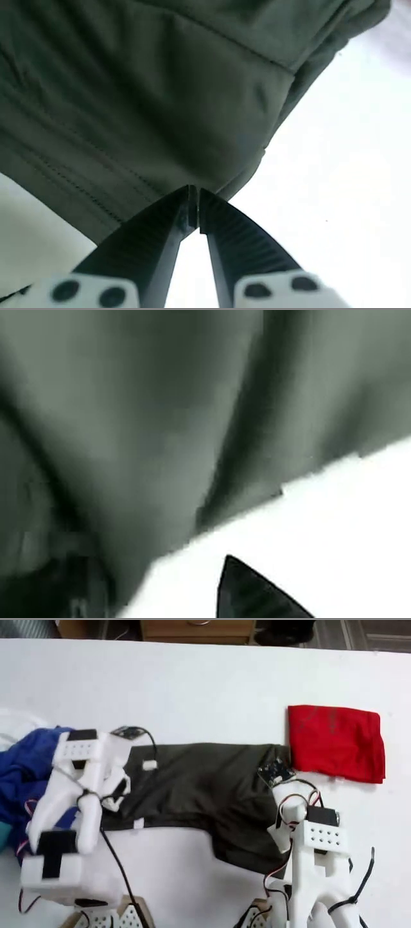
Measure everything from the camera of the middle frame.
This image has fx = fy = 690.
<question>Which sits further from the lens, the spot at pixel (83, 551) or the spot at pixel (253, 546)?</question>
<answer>the spot at pixel (253, 546)</answer>
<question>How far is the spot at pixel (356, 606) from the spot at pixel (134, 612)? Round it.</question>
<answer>6 cm</answer>
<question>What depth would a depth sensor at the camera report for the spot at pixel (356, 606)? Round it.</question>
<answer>19 cm</answer>
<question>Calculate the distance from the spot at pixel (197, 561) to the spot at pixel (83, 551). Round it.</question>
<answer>4 cm</answer>
